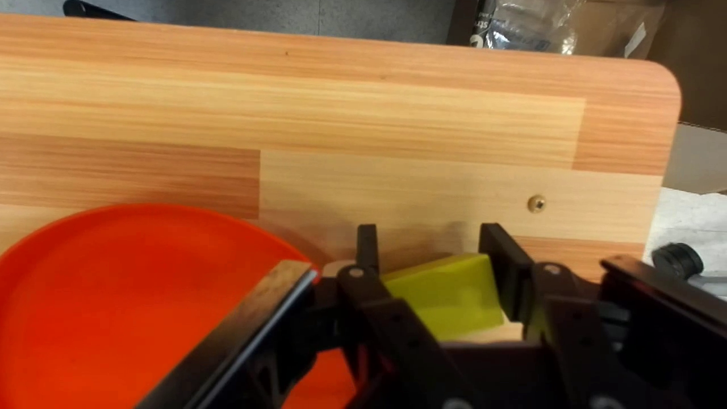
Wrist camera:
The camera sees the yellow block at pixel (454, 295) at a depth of 15.8 cm.
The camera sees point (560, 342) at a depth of 8.8 cm.
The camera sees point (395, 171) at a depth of 18.4 cm.
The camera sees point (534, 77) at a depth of 17.5 cm.
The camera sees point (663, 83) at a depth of 17.5 cm.
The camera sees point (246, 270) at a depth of 18.2 cm.
